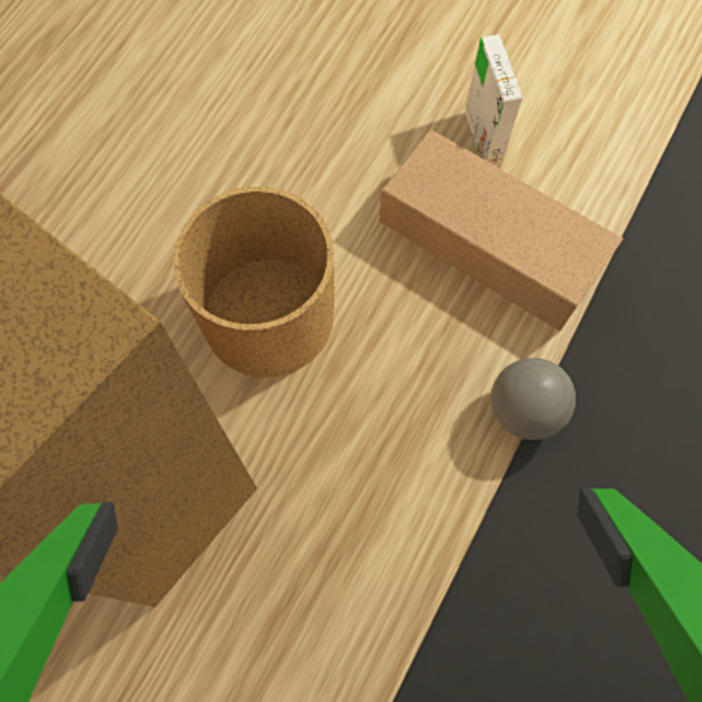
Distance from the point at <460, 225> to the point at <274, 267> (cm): 9.9
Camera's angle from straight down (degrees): 21
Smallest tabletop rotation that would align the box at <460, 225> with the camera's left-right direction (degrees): 35
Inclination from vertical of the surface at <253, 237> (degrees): 1
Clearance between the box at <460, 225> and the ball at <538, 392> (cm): 2.8
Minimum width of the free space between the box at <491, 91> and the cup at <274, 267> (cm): 11.1
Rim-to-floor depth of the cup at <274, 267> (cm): 6.2
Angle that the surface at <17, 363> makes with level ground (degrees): 0
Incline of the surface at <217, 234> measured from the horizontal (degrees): 89
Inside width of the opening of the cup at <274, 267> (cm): 6.6
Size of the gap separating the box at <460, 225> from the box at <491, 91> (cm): 1.5
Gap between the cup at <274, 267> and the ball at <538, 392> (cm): 8.5
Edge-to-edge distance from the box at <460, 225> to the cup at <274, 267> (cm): 4.5
